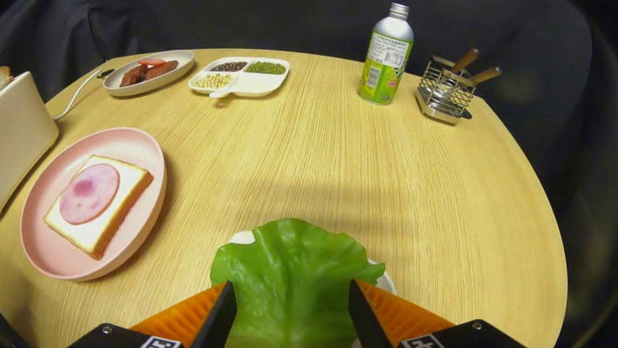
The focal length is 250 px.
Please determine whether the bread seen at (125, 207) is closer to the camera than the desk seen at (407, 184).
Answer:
Yes
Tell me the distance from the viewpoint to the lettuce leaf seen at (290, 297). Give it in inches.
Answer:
It's 5.3 in away.
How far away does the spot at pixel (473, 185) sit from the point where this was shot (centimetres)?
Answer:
About 28.1 cm.
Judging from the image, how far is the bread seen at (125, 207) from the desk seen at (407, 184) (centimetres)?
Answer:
Straight line: 30.1 cm.
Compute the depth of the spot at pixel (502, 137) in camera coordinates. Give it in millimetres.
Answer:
Somewhere near 396 mm.
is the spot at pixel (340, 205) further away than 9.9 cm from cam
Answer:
Yes
